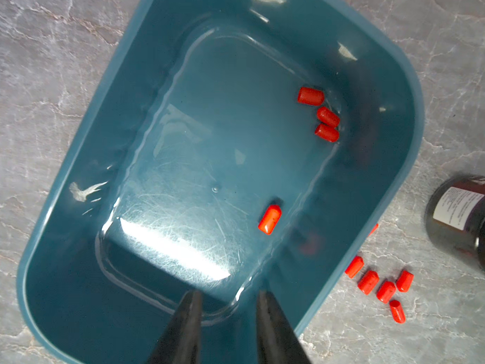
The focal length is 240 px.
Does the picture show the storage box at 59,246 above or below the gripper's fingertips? The storage box at 59,246 appears above the gripper's fingertips in the picture.
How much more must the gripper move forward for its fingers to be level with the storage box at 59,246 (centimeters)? The remaining forward travel before the fingers are even with the storage box at 59,246 is 6 centimeters.
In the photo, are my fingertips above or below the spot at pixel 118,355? In the photo, the fingertips are above the spot at pixel 118,355.
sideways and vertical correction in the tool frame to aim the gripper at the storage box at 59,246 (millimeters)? In gripper coordinates, pointing the fingers straight at the storage box at 59,246 calls for a shift of 113 millimeters to the left and 24 millimeters down.
